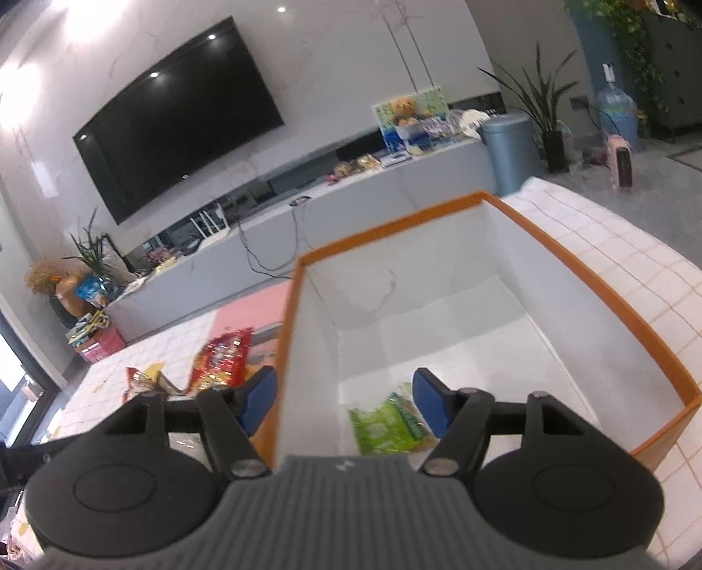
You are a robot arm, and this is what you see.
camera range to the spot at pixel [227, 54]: 1.2 m
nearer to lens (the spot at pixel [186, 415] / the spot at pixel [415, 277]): the spot at pixel [186, 415]
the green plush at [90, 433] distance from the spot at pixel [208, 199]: no green plush in this image
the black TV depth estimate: 1.4 m
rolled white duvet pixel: not in the image
